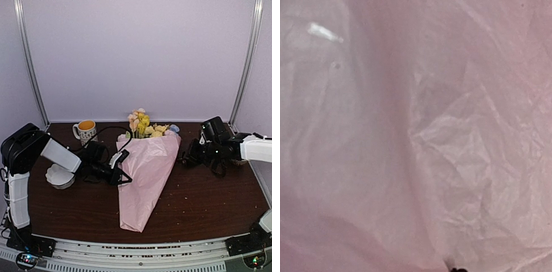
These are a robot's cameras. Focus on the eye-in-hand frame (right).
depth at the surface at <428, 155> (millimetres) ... 108
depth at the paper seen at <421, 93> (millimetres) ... 115
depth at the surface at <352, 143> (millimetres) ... 99
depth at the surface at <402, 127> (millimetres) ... 108
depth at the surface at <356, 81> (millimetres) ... 104
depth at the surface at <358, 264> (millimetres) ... 88
